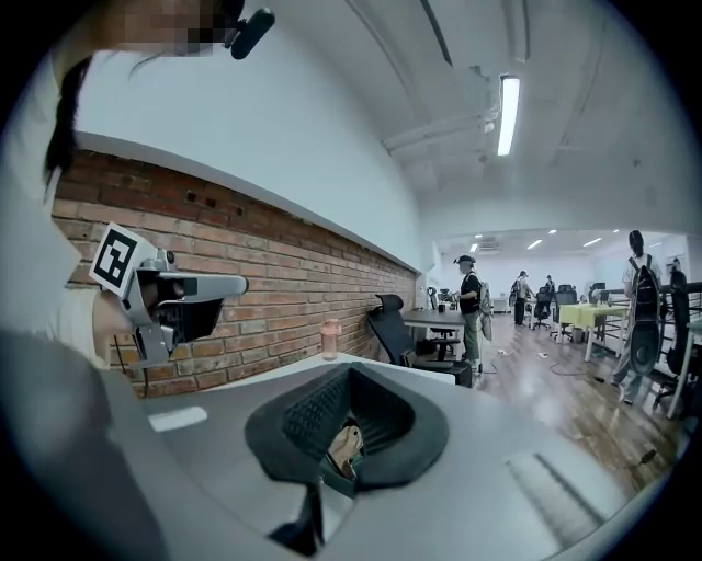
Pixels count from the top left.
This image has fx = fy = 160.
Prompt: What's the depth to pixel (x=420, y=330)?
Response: 2.981 m

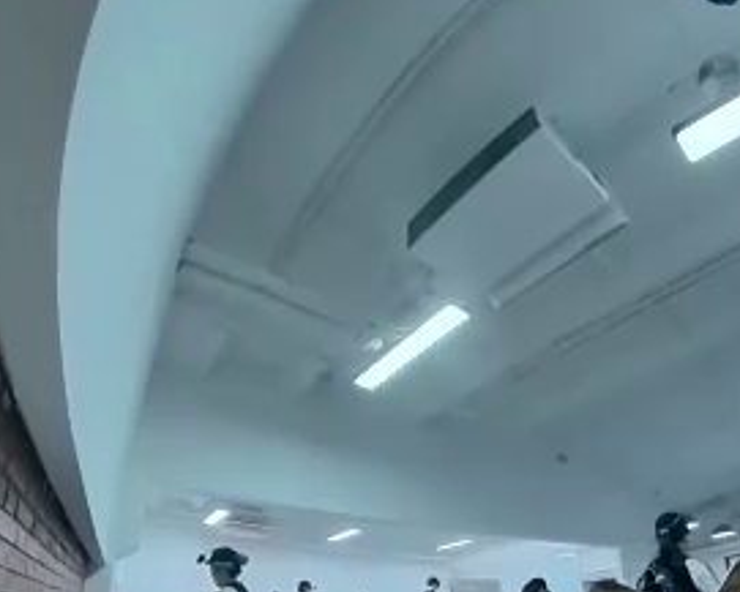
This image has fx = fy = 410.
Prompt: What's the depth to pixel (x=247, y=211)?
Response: 2.546 m

